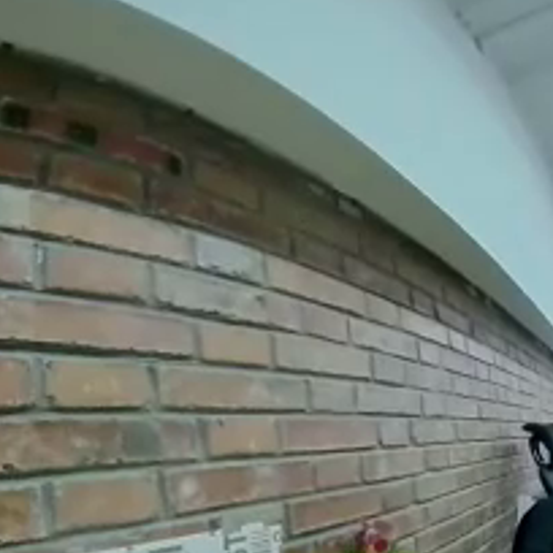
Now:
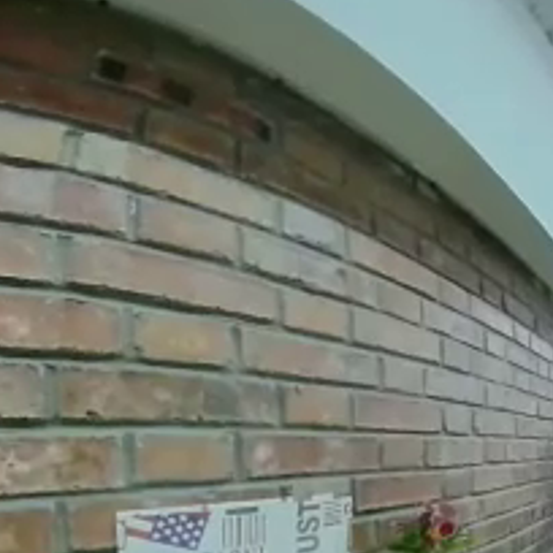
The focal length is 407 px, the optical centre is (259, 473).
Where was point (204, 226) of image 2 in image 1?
[114, 267]
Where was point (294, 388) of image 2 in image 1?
[216, 421]
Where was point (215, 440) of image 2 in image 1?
[137, 480]
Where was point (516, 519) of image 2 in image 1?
[465, 521]
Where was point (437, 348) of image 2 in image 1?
[367, 364]
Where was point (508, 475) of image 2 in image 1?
[452, 480]
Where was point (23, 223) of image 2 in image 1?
out of view
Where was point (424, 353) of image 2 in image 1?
[353, 371]
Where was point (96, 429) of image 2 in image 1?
[14, 482]
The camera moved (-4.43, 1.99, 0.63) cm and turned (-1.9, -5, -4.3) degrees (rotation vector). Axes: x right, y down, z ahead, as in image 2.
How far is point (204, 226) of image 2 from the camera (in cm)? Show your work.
In image 1: (114, 267)
Lens distortion: too large to triangulate
Depth: about 39.2 cm
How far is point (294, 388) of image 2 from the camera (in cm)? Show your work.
In image 1: (216, 421)
Lens distortion: small
With the camera's turn undone = (216, 421) rotated by (1.9, 5, 4.3) degrees = (256, 406)
Disparity in x = 256 - 294 = -38 px
Pixels from centre = 256 - 259 = -3 px
Depth = (focal length * move right - pixels from centre * move ahead) / disparity = (407 * (-4.43) - (-3) * 0.63) / (-38) = (-1803.01 - (-1.89)) / (-38) = -1801.12 / (-38) = 47.4 cm
